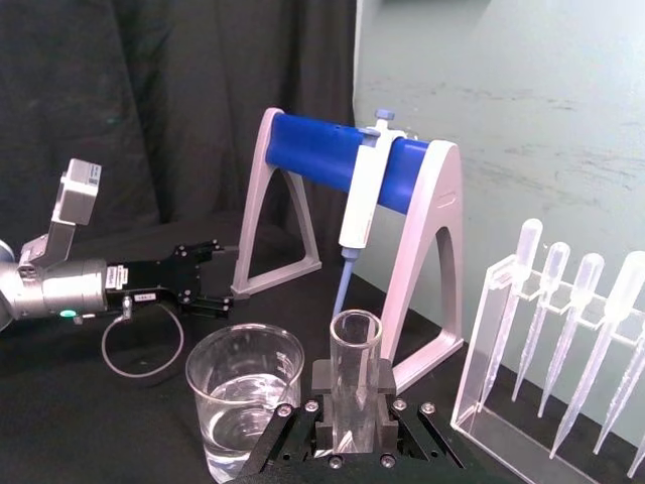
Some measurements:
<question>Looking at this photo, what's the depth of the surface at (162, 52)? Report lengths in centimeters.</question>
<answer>74.3 cm</answer>
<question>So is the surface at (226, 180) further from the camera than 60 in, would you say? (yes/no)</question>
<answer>no</answer>
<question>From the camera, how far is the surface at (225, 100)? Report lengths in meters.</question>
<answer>0.832 m</answer>
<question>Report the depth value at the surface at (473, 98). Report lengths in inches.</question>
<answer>29.1 in</answer>
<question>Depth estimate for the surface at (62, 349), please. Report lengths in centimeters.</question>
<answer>49.7 cm</answer>
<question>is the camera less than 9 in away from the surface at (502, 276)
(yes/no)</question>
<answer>no</answer>
